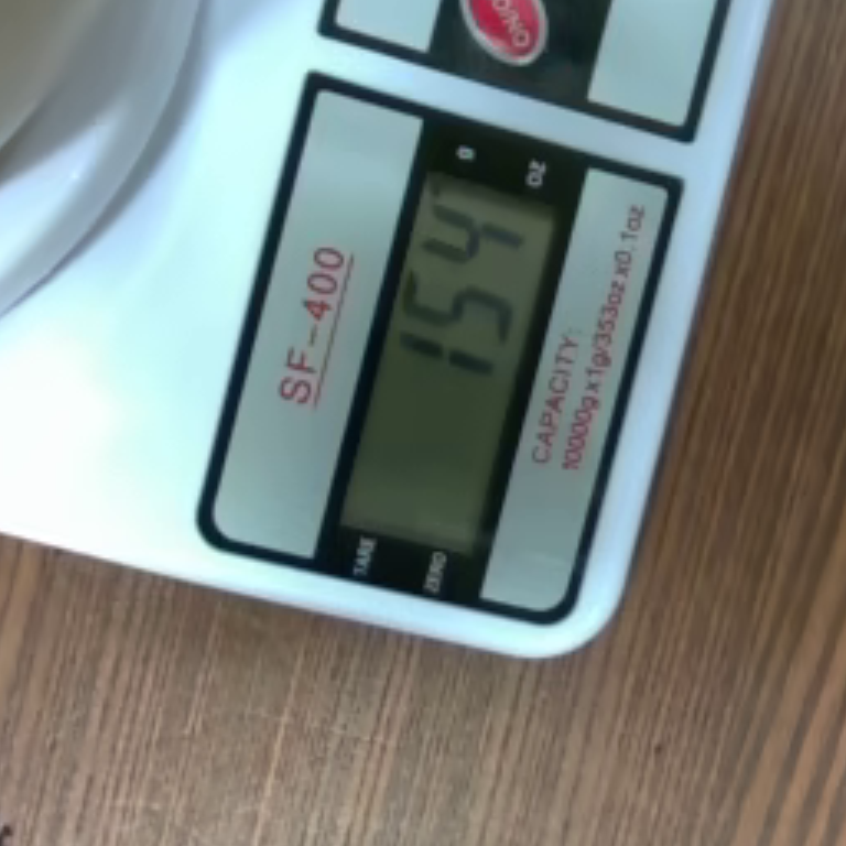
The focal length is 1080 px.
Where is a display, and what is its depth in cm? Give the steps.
Pixel: (487, 229)
Edges: (407, 539), (492, 192)
Size in the image = √((492 − 407)² + (539 − 192)²) = 357 px
Physical size ≈ 5.1 cm
Depth = focal length × physical size / size in the image = 1080 × 5.1 / 357 = 15.4 cm
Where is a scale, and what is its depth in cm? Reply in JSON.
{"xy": [259, 355], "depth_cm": 15.1}
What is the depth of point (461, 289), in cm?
15.3
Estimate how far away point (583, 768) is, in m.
0.175
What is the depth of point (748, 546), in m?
0.173
